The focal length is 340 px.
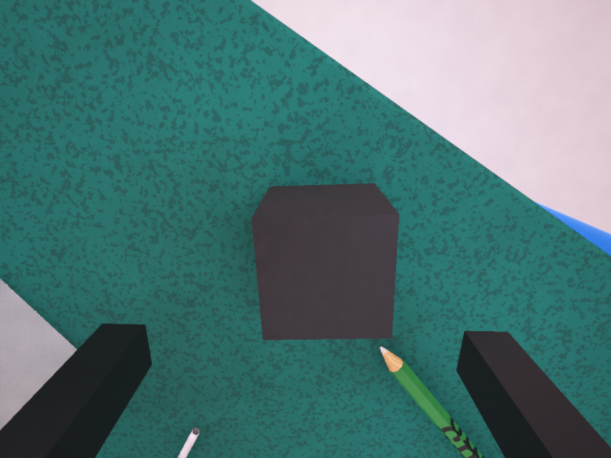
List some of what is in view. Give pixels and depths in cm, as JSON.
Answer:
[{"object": "pencil", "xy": [430, 405], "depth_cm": 13.0}, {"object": "cube", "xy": [326, 261], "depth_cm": 8.1}]

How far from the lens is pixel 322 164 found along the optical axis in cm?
10.7

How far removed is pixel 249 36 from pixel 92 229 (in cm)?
8.2

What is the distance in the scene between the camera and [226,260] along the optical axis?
0.119 metres

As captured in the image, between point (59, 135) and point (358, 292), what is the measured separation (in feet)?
0.337

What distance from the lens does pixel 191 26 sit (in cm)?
9.5

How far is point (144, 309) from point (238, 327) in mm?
35

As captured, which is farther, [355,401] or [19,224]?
[355,401]

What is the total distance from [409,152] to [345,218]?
0.042m

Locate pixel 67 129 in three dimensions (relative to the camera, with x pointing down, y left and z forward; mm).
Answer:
(-31, 74, 105)

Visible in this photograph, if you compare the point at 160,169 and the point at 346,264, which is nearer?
the point at 346,264

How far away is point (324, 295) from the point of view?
0.084 metres

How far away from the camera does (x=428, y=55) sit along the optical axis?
0.918 metres

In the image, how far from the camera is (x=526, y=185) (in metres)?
1.029

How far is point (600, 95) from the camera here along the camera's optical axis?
3.084ft

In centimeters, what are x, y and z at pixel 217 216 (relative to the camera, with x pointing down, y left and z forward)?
(-0.4, 3.0, 11.4)

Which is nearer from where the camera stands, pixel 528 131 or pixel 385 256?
pixel 385 256

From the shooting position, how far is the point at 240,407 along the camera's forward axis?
142mm
